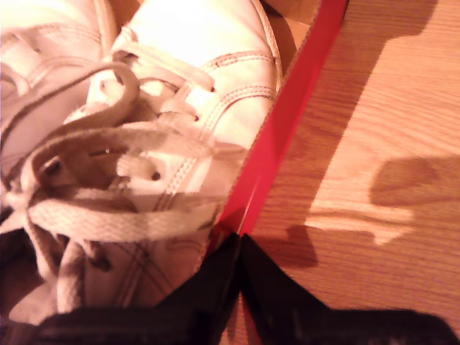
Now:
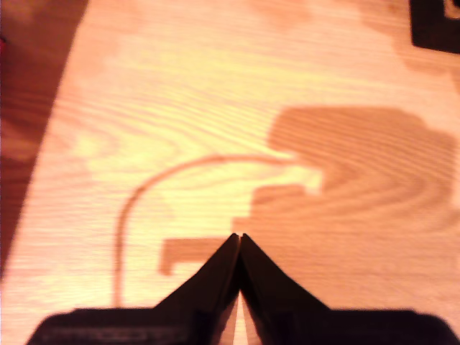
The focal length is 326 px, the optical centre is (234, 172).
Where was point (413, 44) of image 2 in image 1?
out of view
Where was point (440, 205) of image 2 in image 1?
out of view
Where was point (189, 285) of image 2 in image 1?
on the gripper
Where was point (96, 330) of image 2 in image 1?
on the gripper
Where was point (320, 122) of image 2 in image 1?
out of view
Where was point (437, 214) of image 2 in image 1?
out of view
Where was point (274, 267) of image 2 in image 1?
on the gripper
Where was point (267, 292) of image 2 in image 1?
on the gripper
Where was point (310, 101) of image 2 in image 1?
out of view
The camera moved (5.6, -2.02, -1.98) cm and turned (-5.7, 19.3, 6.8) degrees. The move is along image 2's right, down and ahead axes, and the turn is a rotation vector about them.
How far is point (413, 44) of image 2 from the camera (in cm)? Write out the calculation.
In image 1: out of view, so can't triangulate
Depth: about 23.3 cm
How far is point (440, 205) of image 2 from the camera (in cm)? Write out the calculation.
In image 1: out of view, so can't triangulate
Depth: about 21.5 cm
